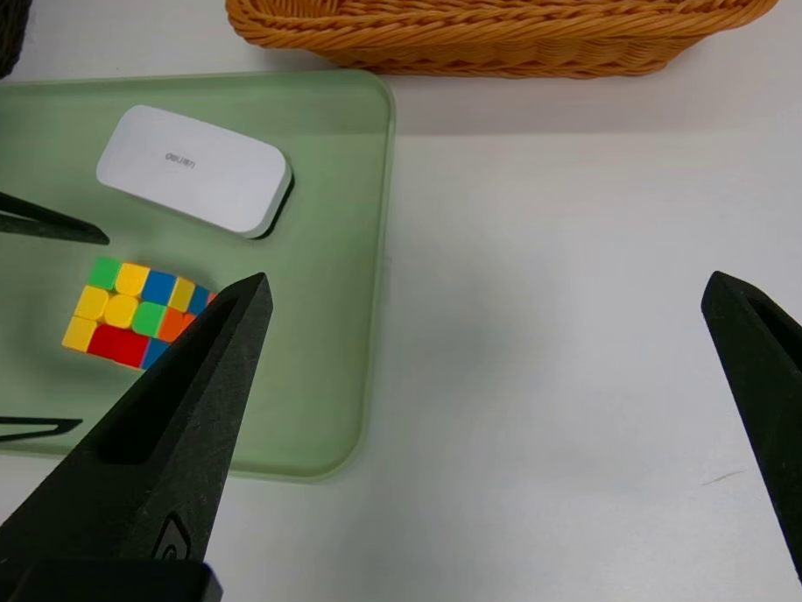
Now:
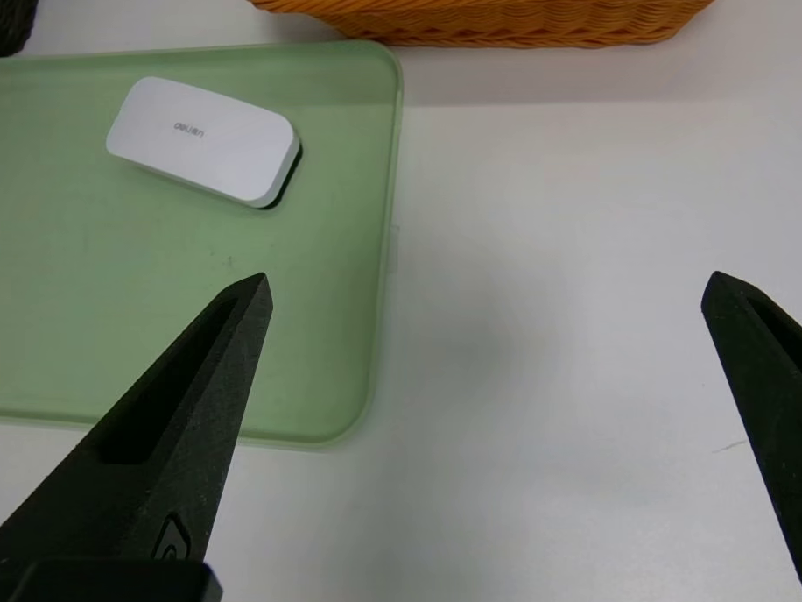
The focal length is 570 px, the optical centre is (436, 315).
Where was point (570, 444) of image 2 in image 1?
[564, 477]
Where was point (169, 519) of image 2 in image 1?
on the gripper
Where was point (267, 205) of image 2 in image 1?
[260, 235]
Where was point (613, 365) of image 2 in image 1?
[606, 397]
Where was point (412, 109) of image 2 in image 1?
[405, 138]
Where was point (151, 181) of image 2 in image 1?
[142, 210]
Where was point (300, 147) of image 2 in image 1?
[293, 177]
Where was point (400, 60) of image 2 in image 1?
[392, 89]
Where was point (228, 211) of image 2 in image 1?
[222, 241]
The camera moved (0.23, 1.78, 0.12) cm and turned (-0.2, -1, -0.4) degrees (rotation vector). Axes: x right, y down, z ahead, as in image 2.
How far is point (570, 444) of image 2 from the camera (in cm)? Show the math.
In image 1: (564, 477)
Lens distortion: small
With the camera's turn undone = (564, 477) rotated by (0.2, 1, 0.4) degrees = (573, 476)
Parallax in y = 476 − 444 = 32 px
Pixels from centre = 476 − 315 = 161 px
Depth = (focal length × move down − pixels from centre × move ahead) / parallax = (570 × 1.78 − 161 × 0.12) / 32 = (1014.6 − 19.32) / 32 = 995.28 / 32 = 31.1 cm
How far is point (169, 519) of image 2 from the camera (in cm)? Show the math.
In image 1: it moves with the camera, so can't triangulate
Depth by eye ≈ 7.3 cm
